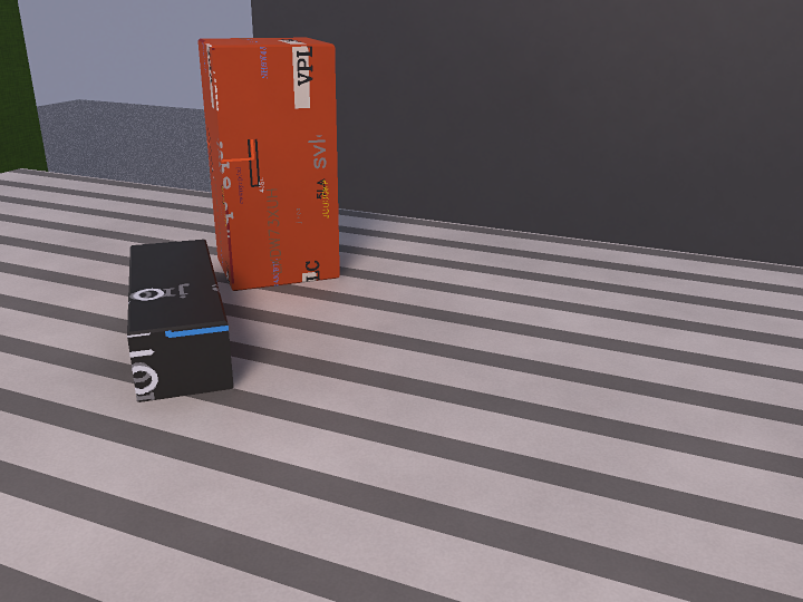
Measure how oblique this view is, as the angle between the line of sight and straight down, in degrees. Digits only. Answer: 67
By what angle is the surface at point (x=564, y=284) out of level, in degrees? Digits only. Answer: 0
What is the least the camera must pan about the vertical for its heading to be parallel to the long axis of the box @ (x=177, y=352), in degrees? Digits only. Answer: 19
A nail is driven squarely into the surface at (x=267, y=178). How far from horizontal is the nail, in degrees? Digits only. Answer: 0
